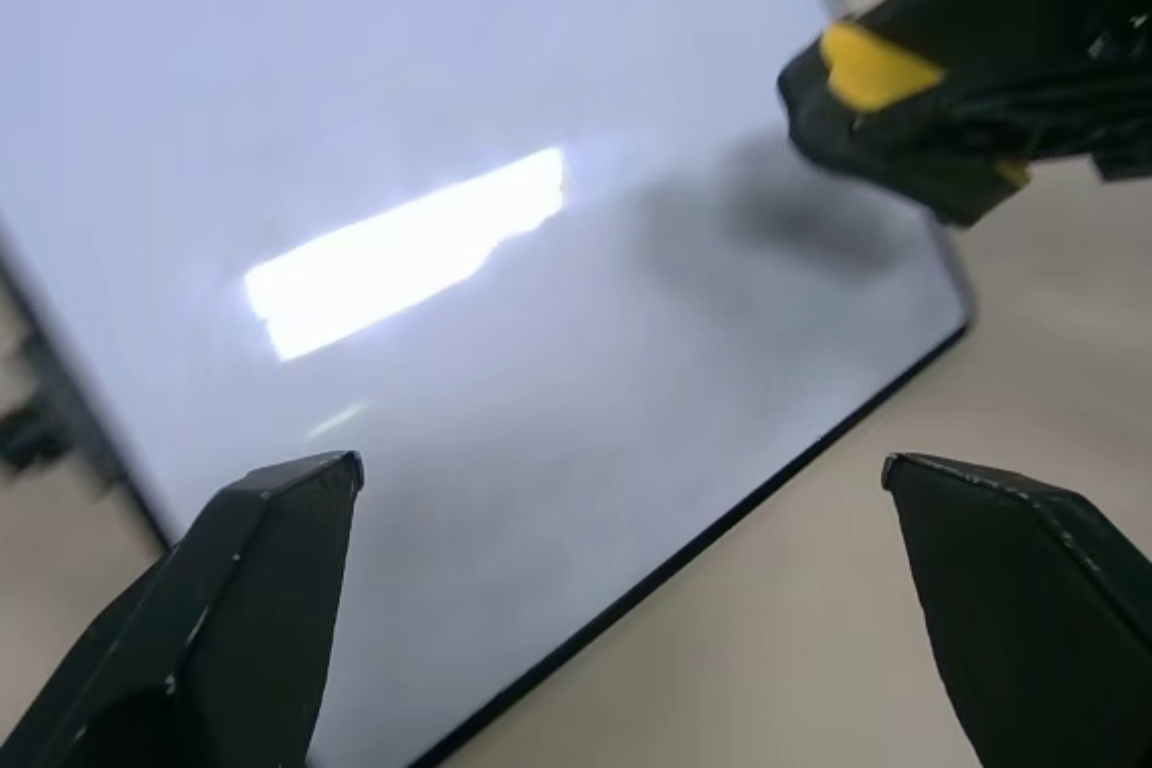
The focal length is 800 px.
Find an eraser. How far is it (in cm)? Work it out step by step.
Location: (876, 71)
Edges: (822, 49), (911, 96)
Apparent size = √((911 - 822)² + (96 - 49)²) = 101 px
Actual size ≈ 2.5 cm
Distance = focal length × actual size / apparent size = 800 × 2.5 / 101 = 19.8 cm
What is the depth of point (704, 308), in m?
0.25
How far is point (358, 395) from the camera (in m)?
0.19
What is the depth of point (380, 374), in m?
0.20
